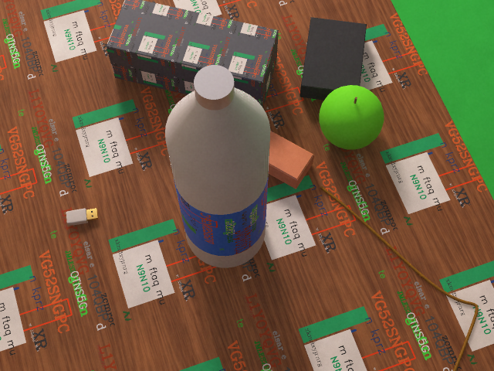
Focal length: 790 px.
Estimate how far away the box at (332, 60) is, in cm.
93.1
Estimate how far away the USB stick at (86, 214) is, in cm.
86.6
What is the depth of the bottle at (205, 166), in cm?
67.6
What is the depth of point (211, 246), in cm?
79.5
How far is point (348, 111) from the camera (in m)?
0.856
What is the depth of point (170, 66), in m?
0.890
